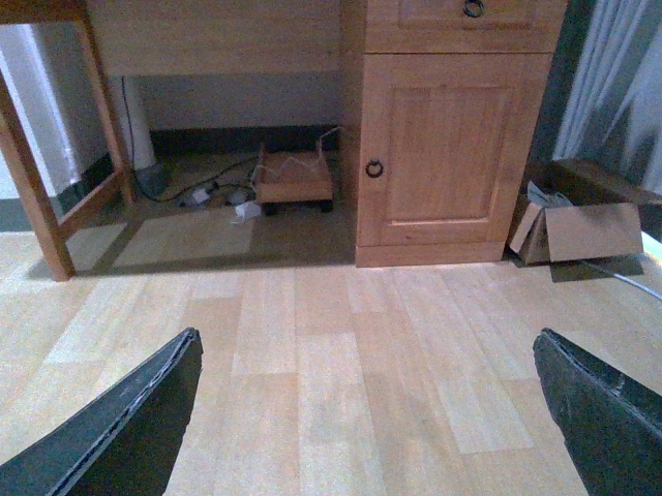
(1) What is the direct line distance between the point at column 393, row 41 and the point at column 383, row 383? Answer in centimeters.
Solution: 68.6
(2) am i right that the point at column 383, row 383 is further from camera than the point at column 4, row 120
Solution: No.
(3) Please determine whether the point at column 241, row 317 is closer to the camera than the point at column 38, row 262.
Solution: Yes.
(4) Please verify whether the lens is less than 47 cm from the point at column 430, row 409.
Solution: No.
